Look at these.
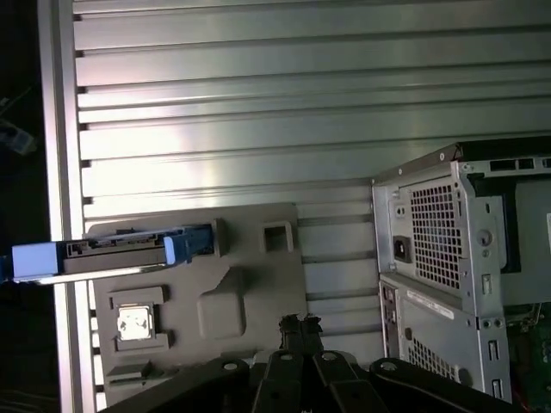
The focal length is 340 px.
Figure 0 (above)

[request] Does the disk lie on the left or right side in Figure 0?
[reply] left
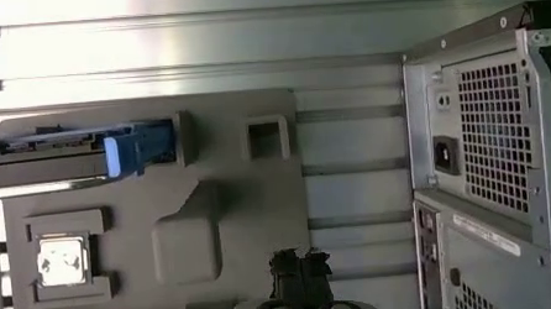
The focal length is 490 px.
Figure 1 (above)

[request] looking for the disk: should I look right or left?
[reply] left
